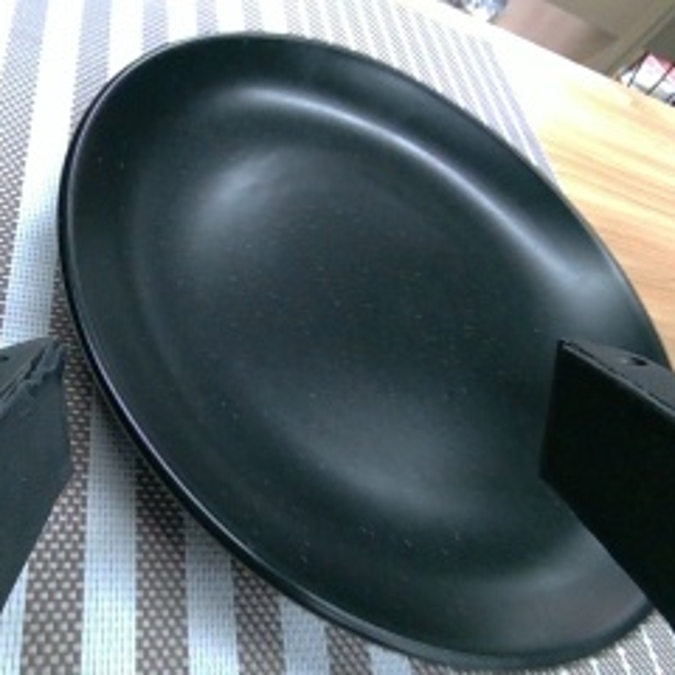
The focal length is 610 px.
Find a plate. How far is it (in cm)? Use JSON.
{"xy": [333, 282], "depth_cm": 20.0}
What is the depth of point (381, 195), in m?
0.23
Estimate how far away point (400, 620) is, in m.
0.13
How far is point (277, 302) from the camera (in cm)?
18.6
